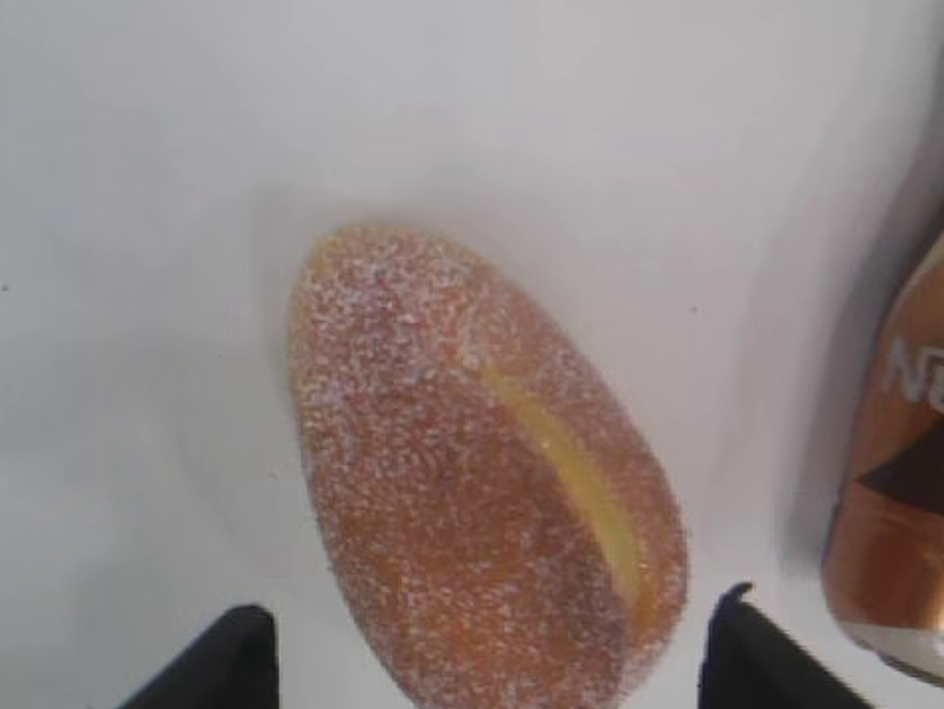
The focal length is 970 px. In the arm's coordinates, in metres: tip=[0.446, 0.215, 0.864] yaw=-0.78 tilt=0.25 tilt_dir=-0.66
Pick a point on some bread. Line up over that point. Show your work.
Bread: pixel (497, 509)
Where the gripper would land: (433, 542)
Gap right in the image ≈ 0.010 m
Gap up in the image ≈ 0.004 m
Image right, in the arm's axes = (cos(yaw), sin(yaw)) = (cos(-0.78), sin(-0.78)) = (0.711, -0.703)
Image up, in the arm's axes = (-sin(yaw), cos(yaw)) = (0.703, 0.711)
Move = gap right * image right + gap up * image up = 0.010 * (0.711, -0.703) + 0.004 * (0.703, 0.711) = (0.010, -0.004) m
New position = tip + move = (0.446, 0.215) + (0.010, -0.004) = (0.456, 0.211) m
Length of the move = sqrt(0.010^2 + (-0.004)^2) = 0.011 m
Lined up before the move (within 0.02 m)? 0.011 < 0.02, so yes
